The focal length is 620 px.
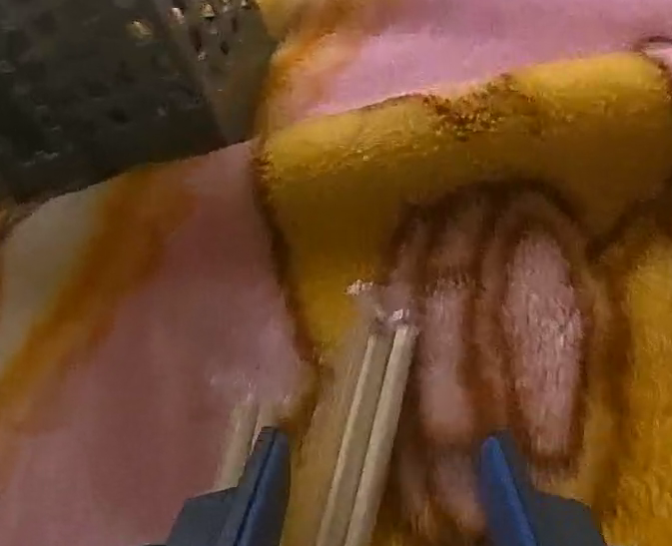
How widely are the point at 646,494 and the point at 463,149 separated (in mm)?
94

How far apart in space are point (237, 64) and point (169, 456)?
133mm

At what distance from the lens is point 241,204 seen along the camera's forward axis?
17.5 cm

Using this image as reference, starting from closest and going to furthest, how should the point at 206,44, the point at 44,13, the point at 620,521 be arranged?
1. the point at 620,521
2. the point at 44,13
3. the point at 206,44

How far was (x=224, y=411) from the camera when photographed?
148 mm

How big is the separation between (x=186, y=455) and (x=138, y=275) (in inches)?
2.45

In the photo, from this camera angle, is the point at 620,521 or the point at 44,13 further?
the point at 44,13

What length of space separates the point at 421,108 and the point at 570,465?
9.8 centimetres

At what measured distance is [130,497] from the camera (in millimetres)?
144

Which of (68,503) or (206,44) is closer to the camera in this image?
(68,503)

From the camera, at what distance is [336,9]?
230 mm

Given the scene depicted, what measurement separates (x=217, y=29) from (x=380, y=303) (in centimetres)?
11.2

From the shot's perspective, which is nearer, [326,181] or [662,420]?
[662,420]

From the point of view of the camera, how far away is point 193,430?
149 mm

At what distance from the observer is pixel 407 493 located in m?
0.122

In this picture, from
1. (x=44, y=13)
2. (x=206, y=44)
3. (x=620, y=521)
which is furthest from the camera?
(x=206, y=44)

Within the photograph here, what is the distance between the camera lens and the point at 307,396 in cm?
14.3

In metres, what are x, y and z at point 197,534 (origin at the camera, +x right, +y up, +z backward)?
(-0.023, -0.041, -0.090)

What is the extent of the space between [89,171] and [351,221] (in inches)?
4.52

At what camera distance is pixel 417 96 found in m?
0.163

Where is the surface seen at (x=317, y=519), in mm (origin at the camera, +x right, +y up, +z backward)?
(-5, -53, -125)

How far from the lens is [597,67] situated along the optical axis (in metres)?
0.145

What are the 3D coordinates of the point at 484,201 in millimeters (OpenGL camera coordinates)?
(38, 18, -152)
